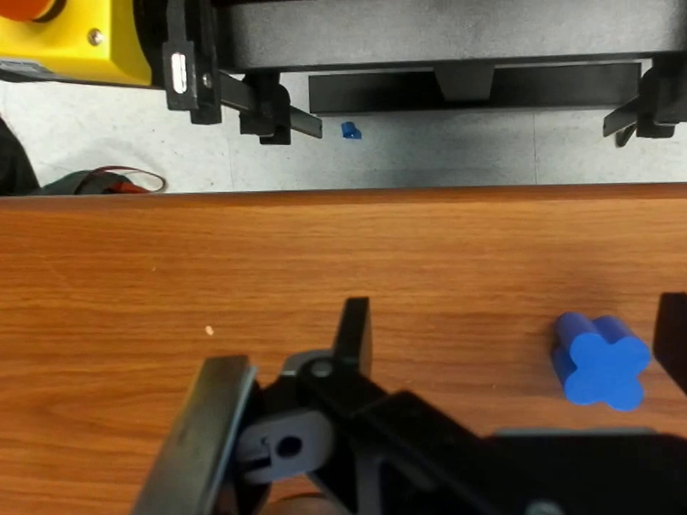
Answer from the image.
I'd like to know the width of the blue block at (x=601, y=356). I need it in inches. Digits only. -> 2
